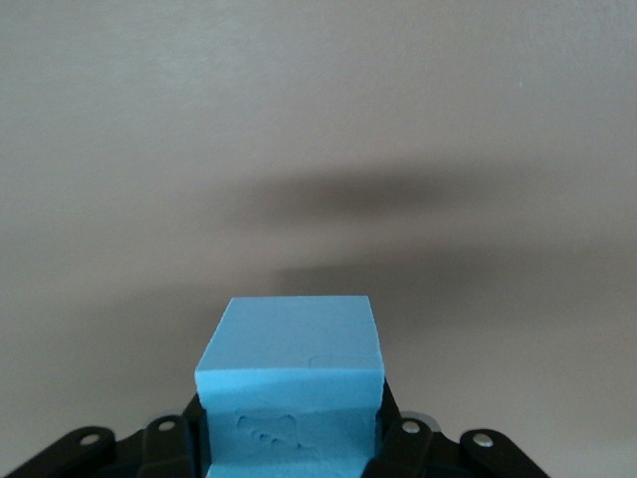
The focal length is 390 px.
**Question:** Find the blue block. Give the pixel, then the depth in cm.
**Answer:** (291, 383), 12.4cm

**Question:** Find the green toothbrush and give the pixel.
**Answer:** I'd need a view that shows the green toothbrush, and this one doesn't.

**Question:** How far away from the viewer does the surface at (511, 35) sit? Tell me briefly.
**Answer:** Close to 21.1cm.

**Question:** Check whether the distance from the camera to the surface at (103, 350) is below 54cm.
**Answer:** Yes

